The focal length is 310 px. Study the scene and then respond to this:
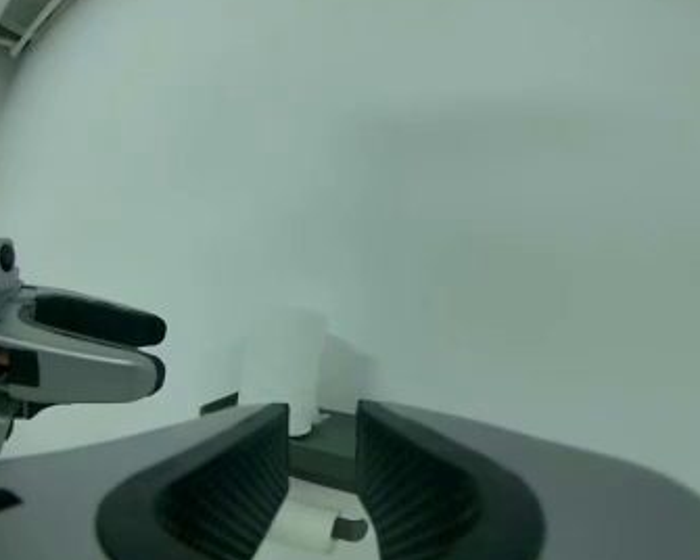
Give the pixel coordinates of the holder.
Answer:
(327, 450)

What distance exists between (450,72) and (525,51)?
0.288ft

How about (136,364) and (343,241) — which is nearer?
(136,364)

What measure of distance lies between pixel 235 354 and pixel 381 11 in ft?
1.519

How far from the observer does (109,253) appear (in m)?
0.453

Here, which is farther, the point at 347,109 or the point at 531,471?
the point at 347,109

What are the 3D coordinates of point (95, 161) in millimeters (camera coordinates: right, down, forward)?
(-523, -235, 502)

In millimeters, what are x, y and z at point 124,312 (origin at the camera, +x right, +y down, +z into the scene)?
(-166, 27, 201)

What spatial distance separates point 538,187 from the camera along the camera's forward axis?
0.263m

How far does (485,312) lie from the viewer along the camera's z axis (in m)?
0.274

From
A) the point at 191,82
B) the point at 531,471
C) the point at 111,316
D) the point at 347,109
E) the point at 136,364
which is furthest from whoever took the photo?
the point at 191,82

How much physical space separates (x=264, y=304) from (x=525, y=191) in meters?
0.289

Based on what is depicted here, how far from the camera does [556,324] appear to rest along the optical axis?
25.4 centimetres

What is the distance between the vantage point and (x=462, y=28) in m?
0.288

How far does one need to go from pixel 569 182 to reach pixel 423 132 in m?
0.149

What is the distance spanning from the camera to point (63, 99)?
621mm

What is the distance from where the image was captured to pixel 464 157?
0.285m

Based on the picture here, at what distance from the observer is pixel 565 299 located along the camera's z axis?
0.830 feet
